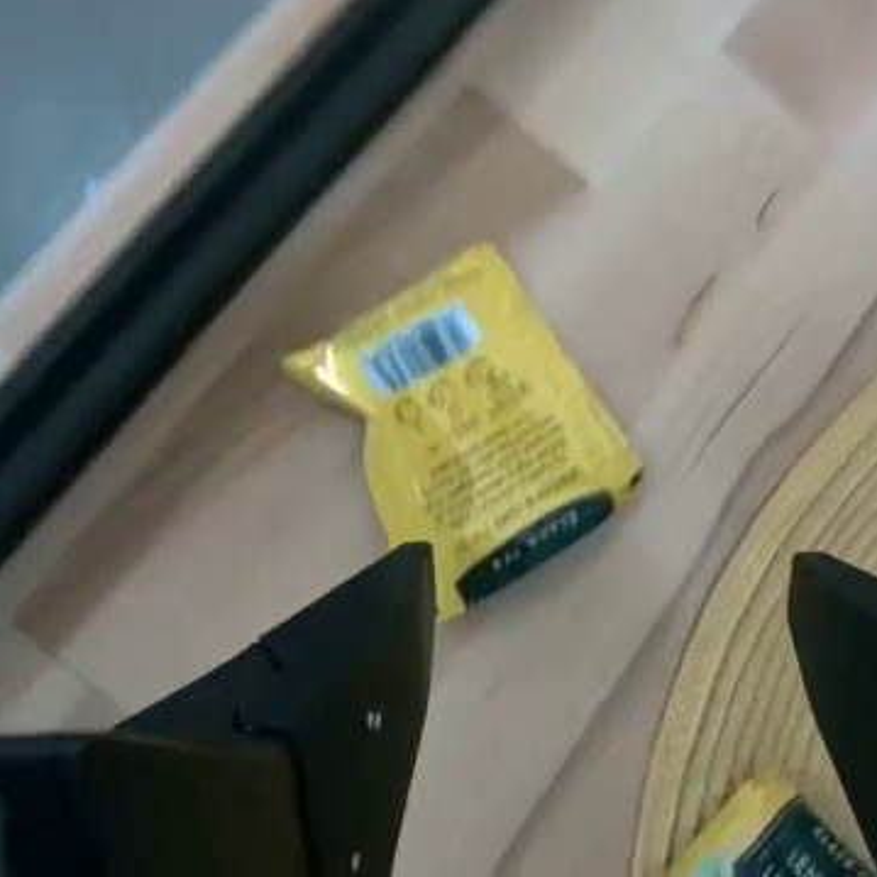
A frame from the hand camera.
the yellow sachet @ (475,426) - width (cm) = 5.8
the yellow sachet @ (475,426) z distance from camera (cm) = 19.1
